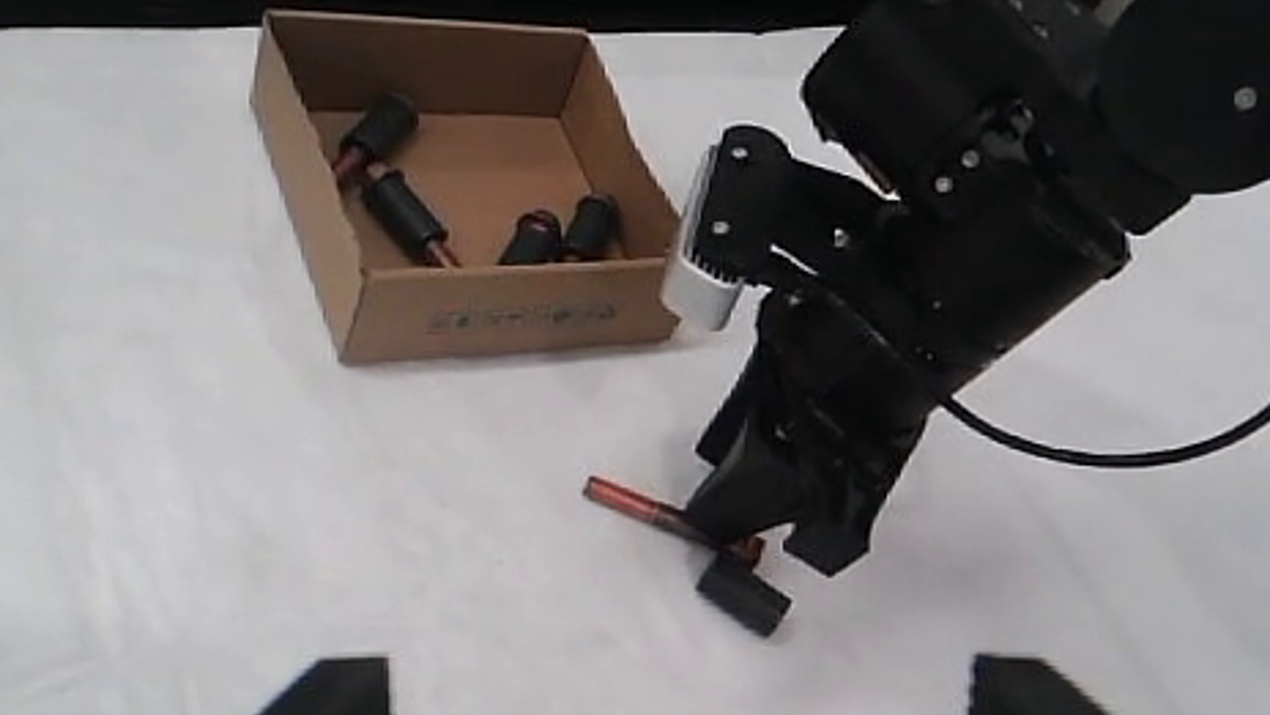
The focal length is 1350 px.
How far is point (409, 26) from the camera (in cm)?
58.2
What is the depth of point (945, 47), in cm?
37.5
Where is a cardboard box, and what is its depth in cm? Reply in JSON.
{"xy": [521, 132], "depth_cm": 64.1}
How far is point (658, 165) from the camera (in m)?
0.668
